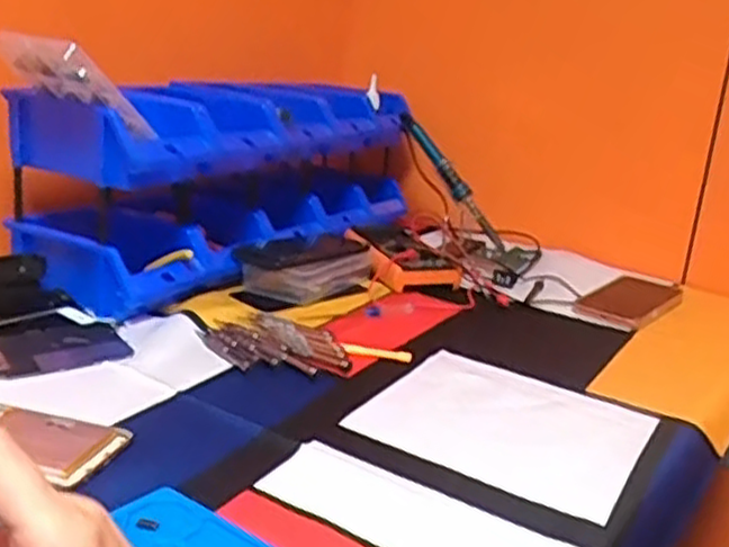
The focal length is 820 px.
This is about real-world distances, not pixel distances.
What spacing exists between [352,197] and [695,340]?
49.5 centimetres

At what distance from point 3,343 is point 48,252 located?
14.9cm

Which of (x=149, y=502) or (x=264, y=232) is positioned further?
(x=264, y=232)

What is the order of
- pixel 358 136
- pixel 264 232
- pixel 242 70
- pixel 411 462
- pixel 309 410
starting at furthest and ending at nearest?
pixel 242 70, pixel 358 136, pixel 264 232, pixel 309 410, pixel 411 462

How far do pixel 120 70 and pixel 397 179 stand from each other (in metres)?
0.814

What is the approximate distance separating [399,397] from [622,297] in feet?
1.279

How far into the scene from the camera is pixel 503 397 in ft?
2.254

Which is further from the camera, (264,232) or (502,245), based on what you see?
(502,245)

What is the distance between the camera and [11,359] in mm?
655

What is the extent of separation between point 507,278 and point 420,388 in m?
0.329

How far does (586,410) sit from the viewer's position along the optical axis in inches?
26.62

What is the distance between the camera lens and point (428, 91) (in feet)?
3.915

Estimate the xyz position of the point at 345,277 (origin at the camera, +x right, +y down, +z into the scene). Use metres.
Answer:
(-0.021, 0.004, 0.936)

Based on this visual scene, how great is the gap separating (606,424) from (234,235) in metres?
0.474

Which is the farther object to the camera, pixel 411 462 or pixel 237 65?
pixel 237 65

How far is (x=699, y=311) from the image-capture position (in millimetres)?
1013

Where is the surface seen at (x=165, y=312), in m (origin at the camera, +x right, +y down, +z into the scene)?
(-0.196, 0.038, 0.814)

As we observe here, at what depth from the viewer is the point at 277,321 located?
78.2 cm

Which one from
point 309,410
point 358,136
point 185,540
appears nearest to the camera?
point 185,540

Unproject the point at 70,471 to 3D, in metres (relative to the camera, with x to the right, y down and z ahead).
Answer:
(-0.184, 0.123, 0.518)

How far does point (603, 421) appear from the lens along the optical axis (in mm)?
669

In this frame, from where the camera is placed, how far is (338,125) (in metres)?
1.014

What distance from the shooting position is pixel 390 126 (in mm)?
1141
